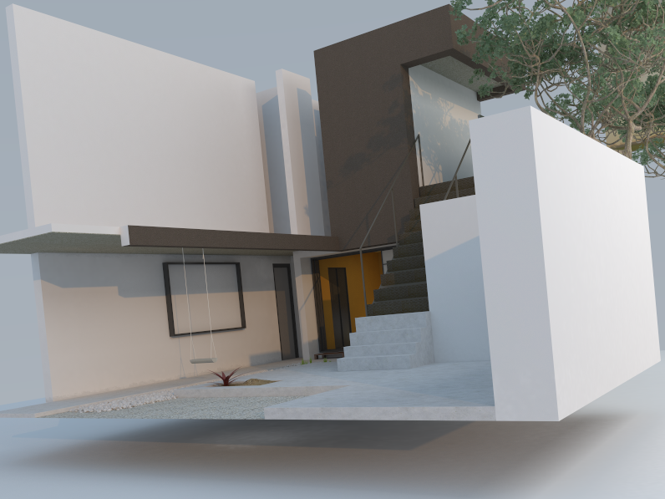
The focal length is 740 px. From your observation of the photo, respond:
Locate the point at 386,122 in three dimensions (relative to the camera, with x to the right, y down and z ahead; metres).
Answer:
(0.94, -2.22, 13.38)

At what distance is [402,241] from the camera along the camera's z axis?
486 inches

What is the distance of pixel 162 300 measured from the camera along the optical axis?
12.6 meters

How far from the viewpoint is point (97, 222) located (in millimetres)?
11632

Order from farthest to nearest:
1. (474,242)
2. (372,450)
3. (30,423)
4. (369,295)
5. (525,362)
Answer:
(369,295) > (30,423) > (474,242) > (372,450) > (525,362)

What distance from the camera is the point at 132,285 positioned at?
12051 mm

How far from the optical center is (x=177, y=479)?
7569mm

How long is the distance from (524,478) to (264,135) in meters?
11.3

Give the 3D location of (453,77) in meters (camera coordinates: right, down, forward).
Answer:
(2.35, -3.33, 14.94)

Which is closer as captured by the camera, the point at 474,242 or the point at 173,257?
the point at 474,242

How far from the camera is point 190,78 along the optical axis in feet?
45.8

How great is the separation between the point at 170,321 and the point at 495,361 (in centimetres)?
795

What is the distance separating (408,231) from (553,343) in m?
7.07

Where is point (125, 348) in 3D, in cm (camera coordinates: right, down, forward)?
(-335, 160, 1173)

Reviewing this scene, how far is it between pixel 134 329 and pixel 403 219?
5006 millimetres

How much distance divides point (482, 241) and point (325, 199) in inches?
456

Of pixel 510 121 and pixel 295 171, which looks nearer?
pixel 510 121

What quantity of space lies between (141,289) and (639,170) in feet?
25.2

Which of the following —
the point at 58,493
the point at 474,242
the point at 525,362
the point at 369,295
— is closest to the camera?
the point at 525,362

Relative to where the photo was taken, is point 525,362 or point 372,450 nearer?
point 525,362

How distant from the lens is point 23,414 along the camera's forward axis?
29.9 feet

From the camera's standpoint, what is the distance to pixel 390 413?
6.25m

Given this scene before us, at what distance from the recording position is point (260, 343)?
14.6 m
